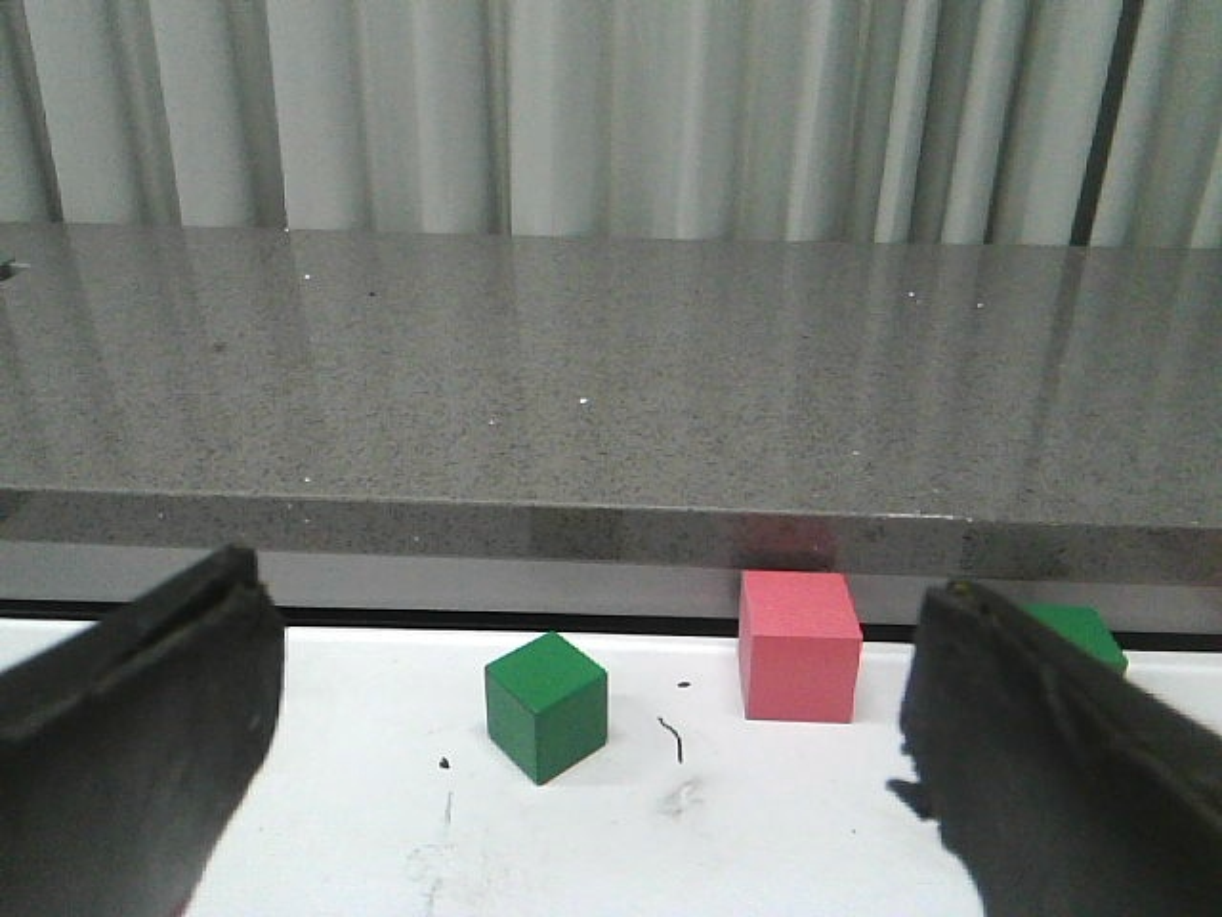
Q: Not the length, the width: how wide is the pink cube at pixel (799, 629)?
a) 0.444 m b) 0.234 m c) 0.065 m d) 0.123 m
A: c
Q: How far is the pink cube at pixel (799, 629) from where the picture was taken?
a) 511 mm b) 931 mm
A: a
